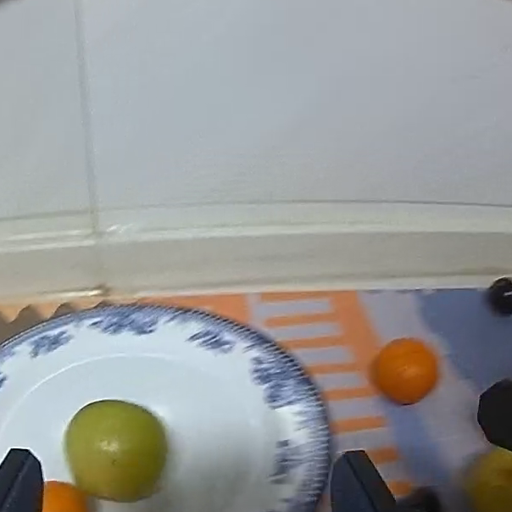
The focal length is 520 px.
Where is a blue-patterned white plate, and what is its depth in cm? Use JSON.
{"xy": [242, 412], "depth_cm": 28.7}
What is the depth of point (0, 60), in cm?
29.8
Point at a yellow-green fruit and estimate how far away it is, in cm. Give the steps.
Location: (114, 442)
Opposite edges: (115, 400), (115, 500)
Span in pixels = 500 - 400 = 100 px
Physical span ~ 4.6 cm
Depth = focal length * physical span / span in pixels = 520 * 4.6 / 100 = 23.9 cm
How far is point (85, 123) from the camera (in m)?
0.333
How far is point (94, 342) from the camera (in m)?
0.334
